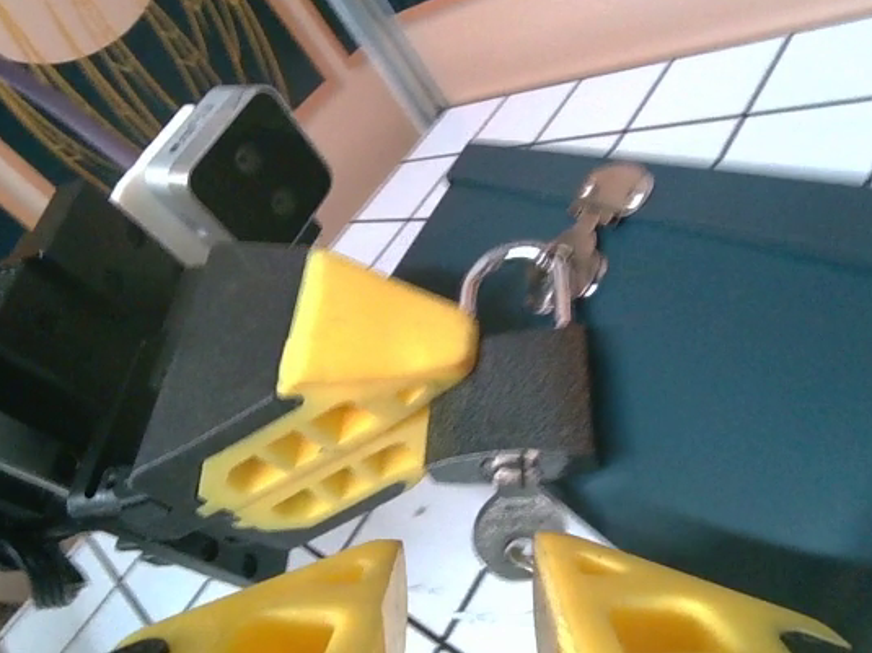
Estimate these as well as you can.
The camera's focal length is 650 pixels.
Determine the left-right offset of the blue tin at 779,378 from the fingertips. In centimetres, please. 5.4 centimetres to the right.
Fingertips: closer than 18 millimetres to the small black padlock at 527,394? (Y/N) N.
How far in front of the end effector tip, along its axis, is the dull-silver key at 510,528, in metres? 0.019 metres.
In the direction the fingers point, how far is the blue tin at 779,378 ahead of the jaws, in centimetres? 2.7 centimetres.
